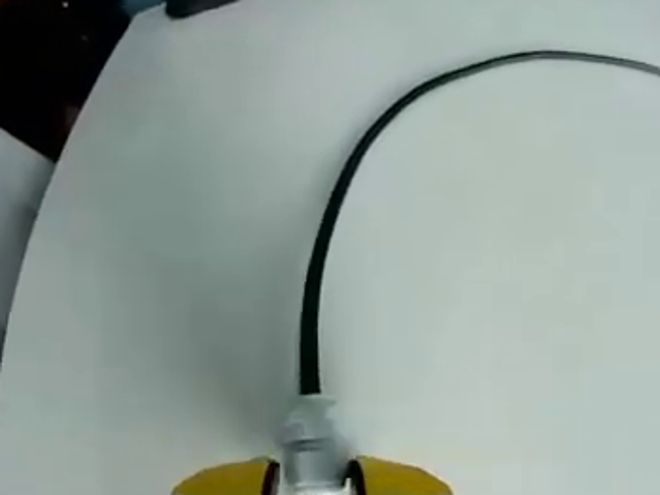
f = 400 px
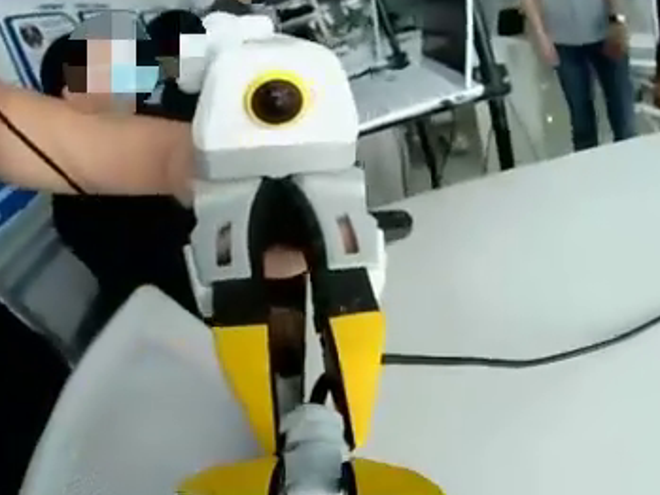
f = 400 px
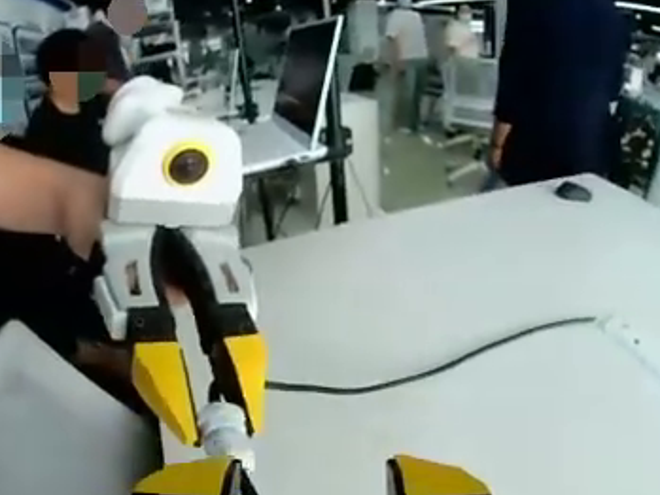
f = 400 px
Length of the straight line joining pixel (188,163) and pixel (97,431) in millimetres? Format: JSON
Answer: {"answer_mm": 333}
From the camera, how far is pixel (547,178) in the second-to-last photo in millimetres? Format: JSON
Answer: {"answer_mm": 578}
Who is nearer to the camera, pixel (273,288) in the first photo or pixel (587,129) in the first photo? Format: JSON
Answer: {"answer": "pixel (273,288) in the first photo"}
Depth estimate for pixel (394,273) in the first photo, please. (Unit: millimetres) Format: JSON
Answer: {"answer_mm": 160}
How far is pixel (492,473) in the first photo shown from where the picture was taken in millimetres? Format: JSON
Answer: {"answer_mm": 110}
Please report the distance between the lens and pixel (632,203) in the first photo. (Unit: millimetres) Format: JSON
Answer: {"answer_mm": 166}
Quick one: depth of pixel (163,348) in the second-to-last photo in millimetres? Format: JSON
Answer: {"answer_mm": 353}
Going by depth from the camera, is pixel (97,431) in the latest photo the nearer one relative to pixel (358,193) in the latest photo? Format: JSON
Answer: {"answer": true}
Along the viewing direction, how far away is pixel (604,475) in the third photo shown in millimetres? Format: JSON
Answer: {"answer_mm": 278}
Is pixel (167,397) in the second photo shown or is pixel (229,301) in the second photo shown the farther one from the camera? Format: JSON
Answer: {"answer": "pixel (167,397) in the second photo shown"}
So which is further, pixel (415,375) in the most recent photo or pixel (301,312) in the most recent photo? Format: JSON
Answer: {"answer": "pixel (301,312) in the most recent photo"}
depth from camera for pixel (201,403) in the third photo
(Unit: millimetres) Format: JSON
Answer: {"answer_mm": 400}
